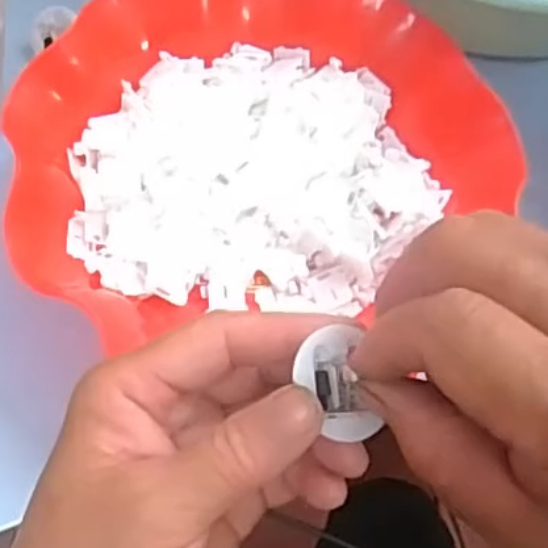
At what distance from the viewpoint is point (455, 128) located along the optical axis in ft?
1.300

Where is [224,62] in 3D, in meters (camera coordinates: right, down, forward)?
(-0.026, -0.109, 0.414)

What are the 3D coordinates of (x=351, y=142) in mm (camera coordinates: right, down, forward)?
(37, -65, 405)

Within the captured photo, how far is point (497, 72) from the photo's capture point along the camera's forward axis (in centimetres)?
47.3

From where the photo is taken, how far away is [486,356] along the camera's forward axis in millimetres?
183

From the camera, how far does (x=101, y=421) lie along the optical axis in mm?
229

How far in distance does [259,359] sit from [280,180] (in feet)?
0.576

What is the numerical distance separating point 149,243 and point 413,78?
0.506ft

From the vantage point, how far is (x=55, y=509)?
0.216m

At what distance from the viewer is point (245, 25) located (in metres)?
0.410

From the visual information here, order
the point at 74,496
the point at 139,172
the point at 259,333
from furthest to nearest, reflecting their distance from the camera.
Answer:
1. the point at 139,172
2. the point at 259,333
3. the point at 74,496

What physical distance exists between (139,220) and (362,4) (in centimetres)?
15.5

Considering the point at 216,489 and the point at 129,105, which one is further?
the point at 129,105

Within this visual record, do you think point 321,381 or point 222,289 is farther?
point 222,289

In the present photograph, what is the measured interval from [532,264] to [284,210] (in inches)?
8.39

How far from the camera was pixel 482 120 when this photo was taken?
38.4 centimetres

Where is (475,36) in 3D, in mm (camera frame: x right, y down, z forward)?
(110, -132, 460)

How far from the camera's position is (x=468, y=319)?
18.8 cm

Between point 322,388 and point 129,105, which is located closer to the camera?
point 322,388

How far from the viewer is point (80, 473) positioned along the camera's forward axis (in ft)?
0.716

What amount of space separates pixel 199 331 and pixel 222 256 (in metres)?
0.154

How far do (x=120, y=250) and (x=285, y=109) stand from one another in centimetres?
11.0

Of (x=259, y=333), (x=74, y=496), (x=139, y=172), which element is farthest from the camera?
(x=139, y=172)
